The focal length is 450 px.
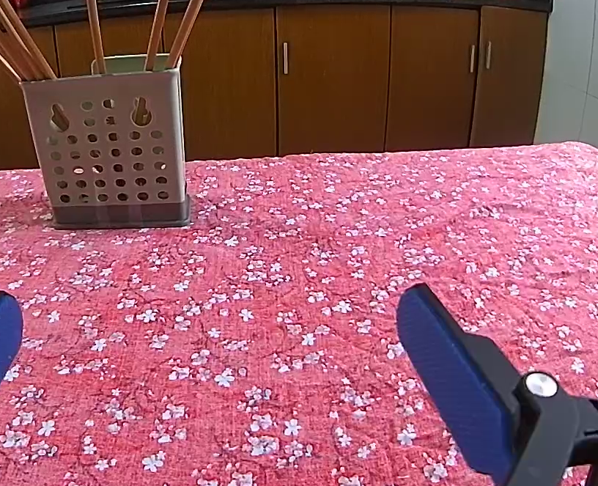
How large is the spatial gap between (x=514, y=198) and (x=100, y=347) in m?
0.44

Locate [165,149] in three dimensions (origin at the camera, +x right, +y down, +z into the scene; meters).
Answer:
(-0.111, -0.078, 0.360)

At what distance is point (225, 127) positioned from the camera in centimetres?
156.6

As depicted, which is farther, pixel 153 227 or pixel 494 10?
pixel 494 10

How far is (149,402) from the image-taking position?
0.24m

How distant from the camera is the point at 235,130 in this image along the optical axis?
1.58 m

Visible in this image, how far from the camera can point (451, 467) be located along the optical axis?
0.21 meters

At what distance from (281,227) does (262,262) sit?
0.186 feet

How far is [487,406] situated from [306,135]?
63.94 inches

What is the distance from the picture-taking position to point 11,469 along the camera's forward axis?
183mm

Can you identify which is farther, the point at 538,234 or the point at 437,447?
the point at 538,234

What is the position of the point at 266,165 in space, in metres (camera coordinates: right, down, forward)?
(-0.038, -0.090, 0.520)

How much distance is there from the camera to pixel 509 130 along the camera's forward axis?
180.4cm

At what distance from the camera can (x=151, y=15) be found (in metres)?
1.29

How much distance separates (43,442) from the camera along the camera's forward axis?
0.20 m

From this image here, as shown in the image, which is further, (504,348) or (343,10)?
(343,10)

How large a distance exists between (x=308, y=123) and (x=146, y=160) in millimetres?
1316

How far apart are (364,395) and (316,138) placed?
148.2 centimetres

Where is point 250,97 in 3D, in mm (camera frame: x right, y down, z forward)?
(-162, -509, 1522)

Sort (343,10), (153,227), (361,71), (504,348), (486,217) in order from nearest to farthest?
(504,348), (153,227), (486,217), (343,10), (361,71)

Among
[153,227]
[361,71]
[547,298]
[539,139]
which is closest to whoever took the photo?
[547,298]

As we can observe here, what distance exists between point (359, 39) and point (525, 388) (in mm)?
1592

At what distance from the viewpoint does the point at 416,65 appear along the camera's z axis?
1.57 metres
